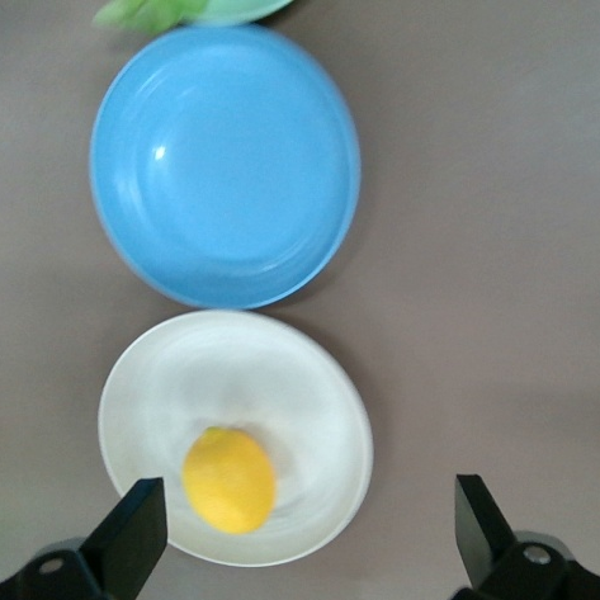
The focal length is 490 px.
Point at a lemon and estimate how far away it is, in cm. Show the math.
Position in the image: (230, 477)
Endpoints: (192, 443), (267, 518)
Size in pixels = sqrt((267 - 192)^2 + (518 - 443)^2) = 106 px
Physical size: about 8.2 cm
Depth = focal length * physical size / size in pixels = 490 * 8.2 / 106 = 37.9 cm
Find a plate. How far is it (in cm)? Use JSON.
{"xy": [315, 392], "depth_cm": 39.2}
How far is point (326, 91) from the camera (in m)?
0.34
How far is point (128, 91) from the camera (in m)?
0.35
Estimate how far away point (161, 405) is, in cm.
41.9
